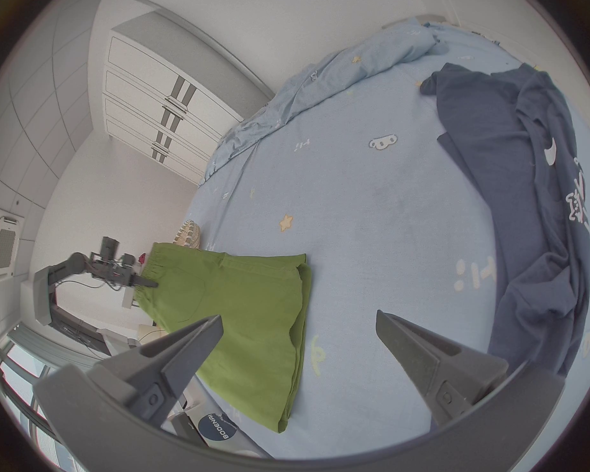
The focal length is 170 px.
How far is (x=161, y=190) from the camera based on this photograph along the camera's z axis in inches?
79.28

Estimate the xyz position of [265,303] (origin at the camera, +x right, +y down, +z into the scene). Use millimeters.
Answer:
(-50, 114, 268)

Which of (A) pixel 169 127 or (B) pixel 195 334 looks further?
(A) pixel 169 127

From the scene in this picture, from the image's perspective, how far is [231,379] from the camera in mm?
224

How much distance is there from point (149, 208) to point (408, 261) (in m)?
2.947

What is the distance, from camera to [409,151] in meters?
0.213

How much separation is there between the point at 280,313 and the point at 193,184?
2779mm

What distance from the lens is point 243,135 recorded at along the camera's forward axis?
2.506 feet

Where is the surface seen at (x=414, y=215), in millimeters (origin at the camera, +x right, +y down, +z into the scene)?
(151, -26, 181)

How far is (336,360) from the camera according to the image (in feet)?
0.562

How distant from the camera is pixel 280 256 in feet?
0.978

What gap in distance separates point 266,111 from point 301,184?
556mm

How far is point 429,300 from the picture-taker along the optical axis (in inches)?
5.40

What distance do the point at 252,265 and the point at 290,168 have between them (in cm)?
26.0

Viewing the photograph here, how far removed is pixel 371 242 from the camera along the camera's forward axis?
20.7 cm

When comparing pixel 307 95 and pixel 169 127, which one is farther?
pixel 169 127

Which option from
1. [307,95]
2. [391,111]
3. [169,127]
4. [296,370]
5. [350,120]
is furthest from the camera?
[169,127]

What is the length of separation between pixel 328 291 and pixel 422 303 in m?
0.119

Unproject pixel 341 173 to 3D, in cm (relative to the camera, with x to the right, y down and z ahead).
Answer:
(8.5, -11.5, 29.0)

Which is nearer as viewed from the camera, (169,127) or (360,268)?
(360,268)

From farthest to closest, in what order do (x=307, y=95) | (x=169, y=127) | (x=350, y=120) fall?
(x=169, y=127) → (x=307, y=95) → (x=350, y=120)

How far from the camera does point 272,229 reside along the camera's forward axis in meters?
0.352

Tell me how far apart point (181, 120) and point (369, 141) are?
5.844ft
